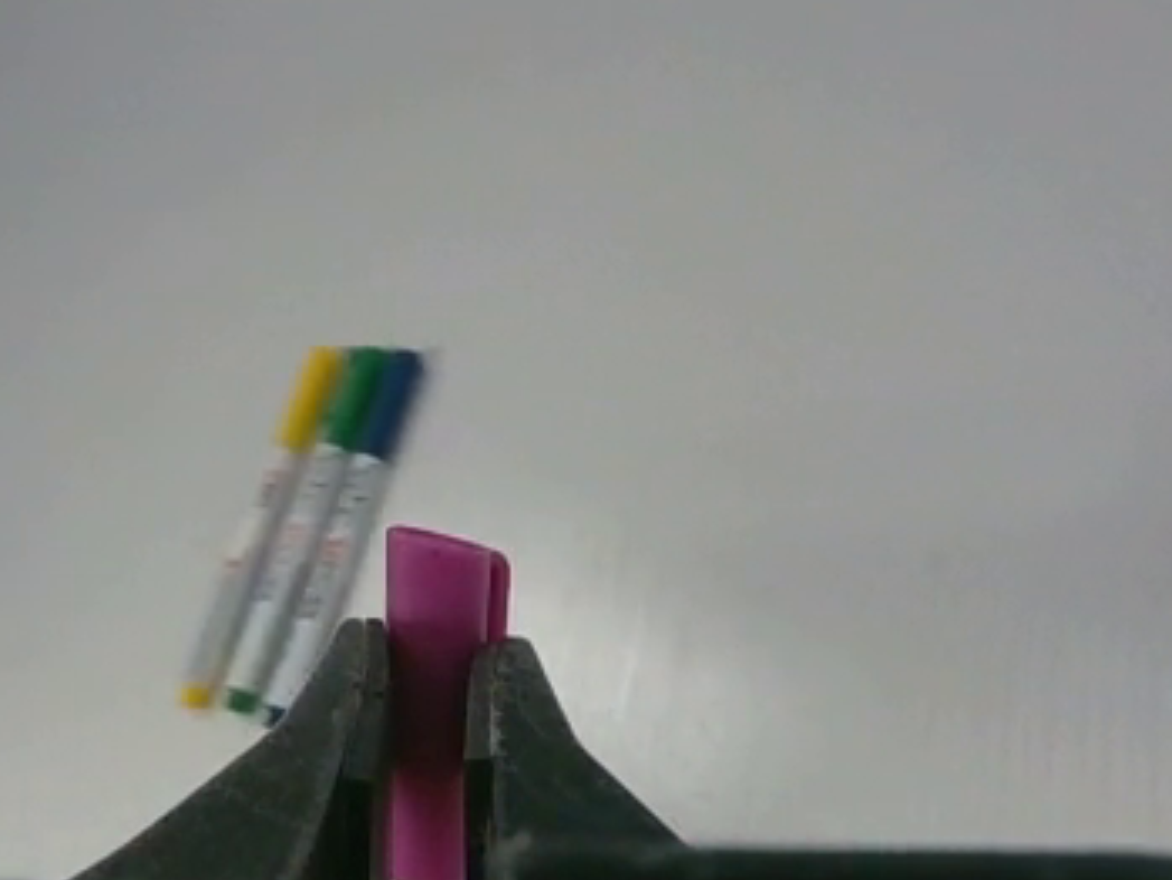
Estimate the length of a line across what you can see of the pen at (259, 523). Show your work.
Physical span ≈ 14.1 cm
Edges: (189, 707), (327, 346)
Span in the image = √((327 − 189)² + (707 − 346)²) = 386 px
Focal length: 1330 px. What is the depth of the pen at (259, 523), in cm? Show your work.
Depth = focal length × physical span ÷ span in the image = 1330 × 14.1 ÷ 386 = 48.6 cm
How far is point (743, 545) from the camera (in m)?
0.386
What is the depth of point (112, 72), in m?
0.673
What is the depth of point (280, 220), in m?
0.554
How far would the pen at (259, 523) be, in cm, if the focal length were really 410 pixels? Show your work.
Depth = focal length × physical span ÷ span in the image = 410 × 14.1 ÷ 386 = 15.0 cm
